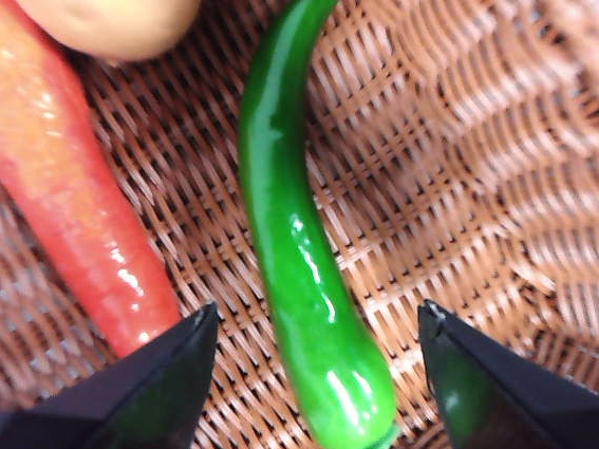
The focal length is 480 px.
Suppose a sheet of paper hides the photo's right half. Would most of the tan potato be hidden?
no
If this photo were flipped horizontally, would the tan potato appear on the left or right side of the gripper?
right
